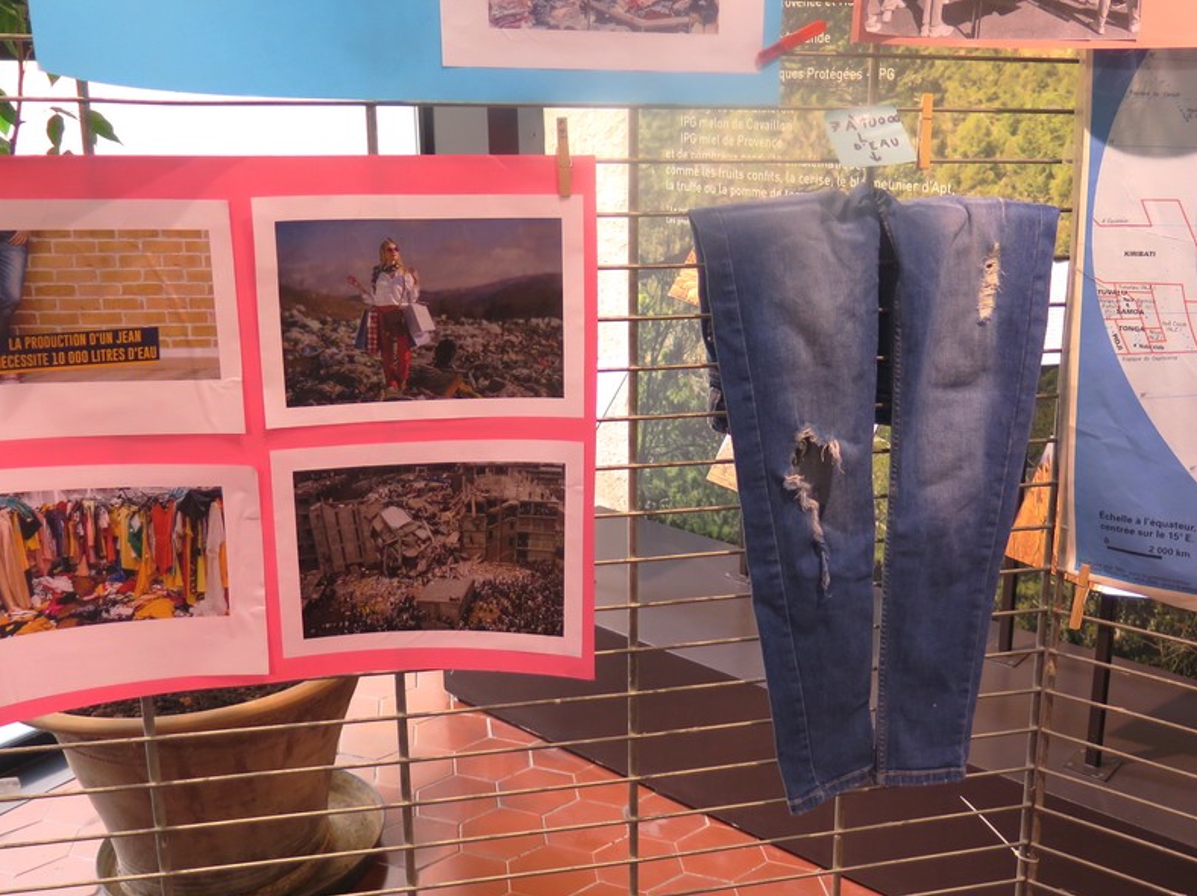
Straight-line distance, the hanging blue jeans at (x=823, y=460) to the photo of collapsed building at (x=433, y=548)? [metres]
0.35

Please tell me how long the photo of collapsed building at (x=433, y=548) is. [metres]
0.23

Camera-wise, the terracotta flower pot or the hanging blue jeans at (x=823, y=460), which is closer?
hanging blue jeans

